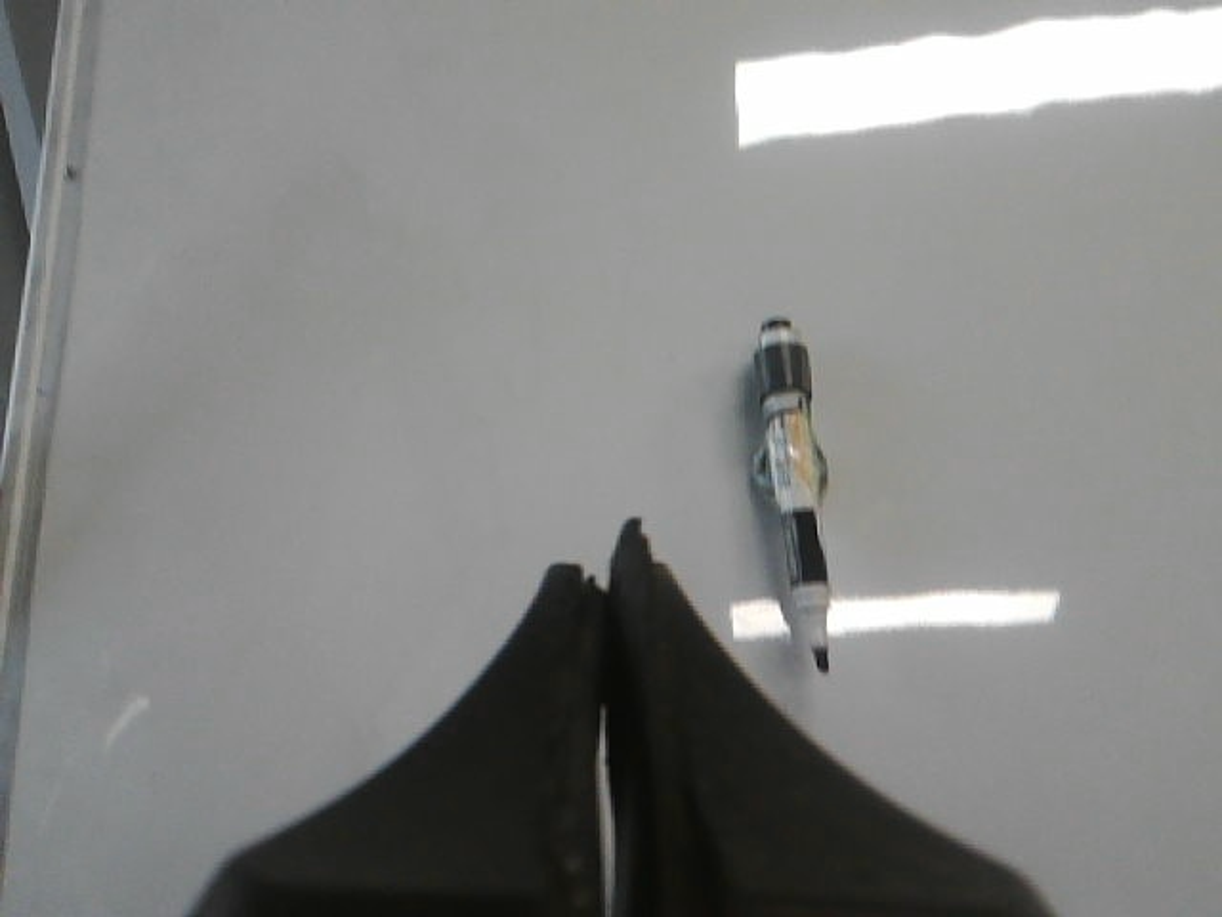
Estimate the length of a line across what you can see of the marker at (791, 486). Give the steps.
Actual size ≈ 12.8 cm
Opposite edges: (786, 319), (796, 636)
Size in pixels = √((796 - 786)² + (636 - 319)²) = 317 px
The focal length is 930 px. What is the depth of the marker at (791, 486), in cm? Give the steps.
Distance = focal length × actual size / size in pixels = 930 × 12.8 / 317 = 37.6 cm
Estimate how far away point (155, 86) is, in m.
0.460
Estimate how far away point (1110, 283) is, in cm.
40.3
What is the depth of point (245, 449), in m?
0.405
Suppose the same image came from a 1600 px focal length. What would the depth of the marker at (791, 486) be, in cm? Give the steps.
Distance = focal length × actual size / size in pixels = 1600 × 12.8 / 317 = 64.6 cm
